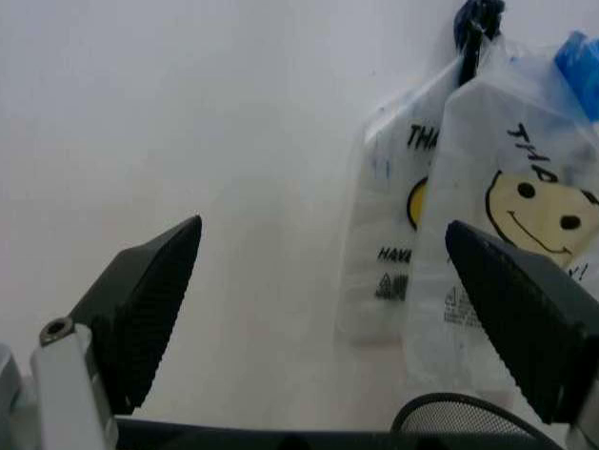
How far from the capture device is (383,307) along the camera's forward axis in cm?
53.1

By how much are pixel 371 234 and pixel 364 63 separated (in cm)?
19.3

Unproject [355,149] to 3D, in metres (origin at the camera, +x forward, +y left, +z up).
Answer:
(0.478, -0.087, 0.087)

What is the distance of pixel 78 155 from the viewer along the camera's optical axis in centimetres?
46.4

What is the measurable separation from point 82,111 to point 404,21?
479 mm

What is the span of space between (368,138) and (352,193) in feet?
0.23

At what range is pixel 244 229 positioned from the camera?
498mm

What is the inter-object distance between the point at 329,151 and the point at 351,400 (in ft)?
1.15

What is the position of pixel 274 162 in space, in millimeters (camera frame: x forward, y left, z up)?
(478, 38, 72)

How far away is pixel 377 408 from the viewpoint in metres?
0.58

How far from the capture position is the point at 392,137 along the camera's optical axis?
45.8cm

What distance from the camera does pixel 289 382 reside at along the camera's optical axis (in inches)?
22.12

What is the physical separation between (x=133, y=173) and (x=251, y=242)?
0.20 metres

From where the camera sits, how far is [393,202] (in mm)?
486

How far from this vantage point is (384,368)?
0.56 metres

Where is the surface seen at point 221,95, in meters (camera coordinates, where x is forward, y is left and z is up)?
(0.454, 0.115, 0.142)

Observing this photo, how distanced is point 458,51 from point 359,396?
1.511 feet

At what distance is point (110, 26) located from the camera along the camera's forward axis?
0.43m
